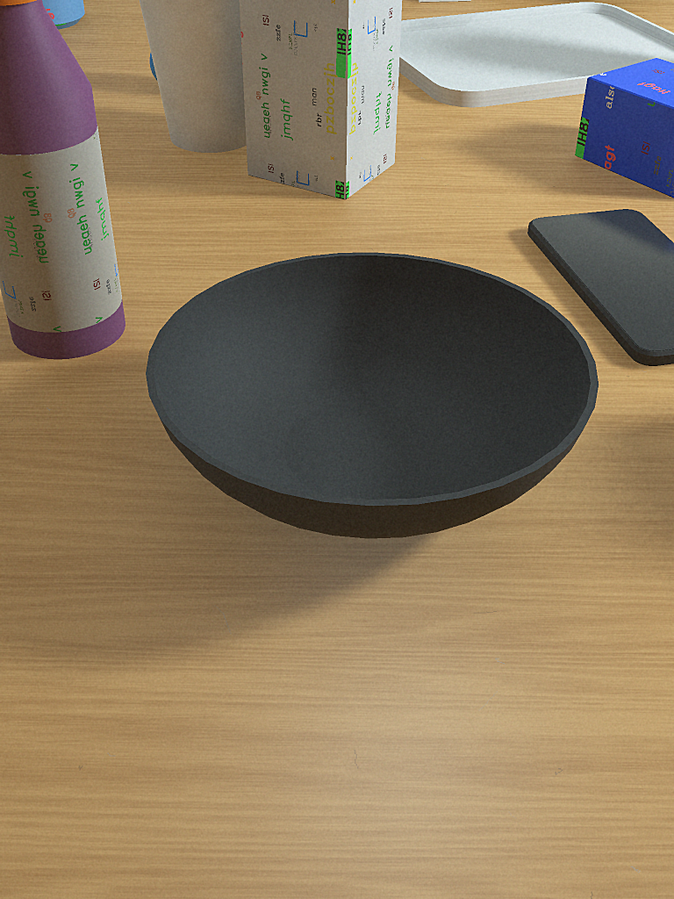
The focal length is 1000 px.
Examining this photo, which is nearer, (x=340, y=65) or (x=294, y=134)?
(x=340, y=65)

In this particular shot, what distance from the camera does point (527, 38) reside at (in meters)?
0.863

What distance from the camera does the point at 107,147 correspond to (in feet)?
2.214

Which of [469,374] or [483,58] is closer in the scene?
[469,374]

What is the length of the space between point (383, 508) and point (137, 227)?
0.326m

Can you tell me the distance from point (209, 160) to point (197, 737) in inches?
17.68

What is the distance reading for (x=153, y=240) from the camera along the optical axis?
1.866 ft

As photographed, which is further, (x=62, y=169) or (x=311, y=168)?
(x=311, y=168)

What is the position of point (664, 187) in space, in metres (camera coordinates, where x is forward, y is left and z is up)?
(0.621, -0.203, 0.162)

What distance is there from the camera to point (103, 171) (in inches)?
17.55

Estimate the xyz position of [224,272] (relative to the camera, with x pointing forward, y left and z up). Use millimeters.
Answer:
(540, 61, 95)

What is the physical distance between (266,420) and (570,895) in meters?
0.226

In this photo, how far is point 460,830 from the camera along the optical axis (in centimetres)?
28.6

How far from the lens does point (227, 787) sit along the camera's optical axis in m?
0.296

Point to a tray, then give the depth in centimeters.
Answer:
[525,52], 83.3 centimeters

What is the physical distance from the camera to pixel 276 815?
289 mm

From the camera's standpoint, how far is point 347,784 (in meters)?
0.297

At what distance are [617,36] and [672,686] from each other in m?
0.709
